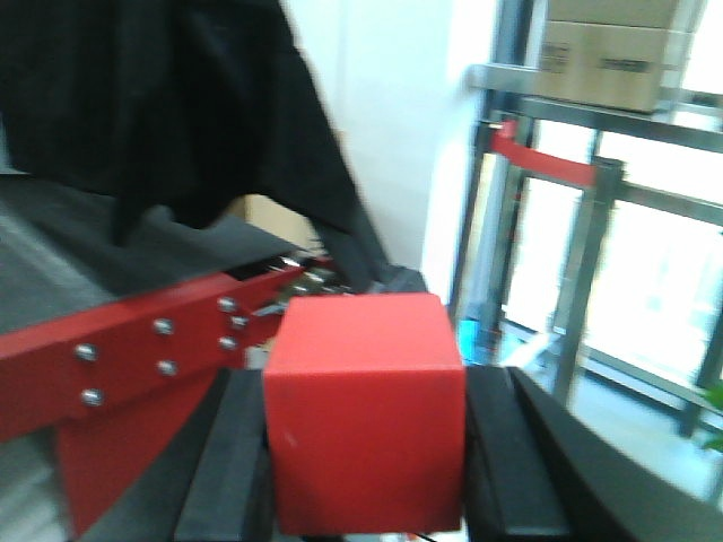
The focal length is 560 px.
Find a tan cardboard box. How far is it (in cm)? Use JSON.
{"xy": [610, 51], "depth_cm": 104.4}
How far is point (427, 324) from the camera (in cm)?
10.0
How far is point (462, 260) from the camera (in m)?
1.325
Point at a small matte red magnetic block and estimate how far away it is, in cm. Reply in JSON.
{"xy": [367, 412], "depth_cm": 8.9}
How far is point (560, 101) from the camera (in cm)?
113.5
